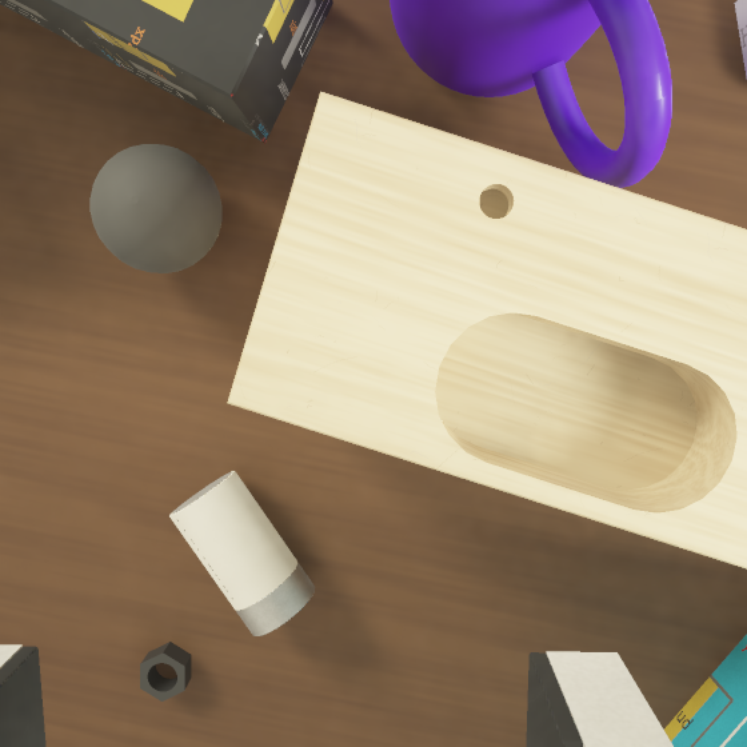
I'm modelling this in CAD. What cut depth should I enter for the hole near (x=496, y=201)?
0.7 centimetres.
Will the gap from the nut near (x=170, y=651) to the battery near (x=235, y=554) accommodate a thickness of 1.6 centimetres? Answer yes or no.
Yes.
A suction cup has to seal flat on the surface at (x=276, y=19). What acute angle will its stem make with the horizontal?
2°.
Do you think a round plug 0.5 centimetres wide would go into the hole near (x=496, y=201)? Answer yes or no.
Yes.
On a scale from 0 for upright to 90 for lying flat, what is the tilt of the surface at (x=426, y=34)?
2°.
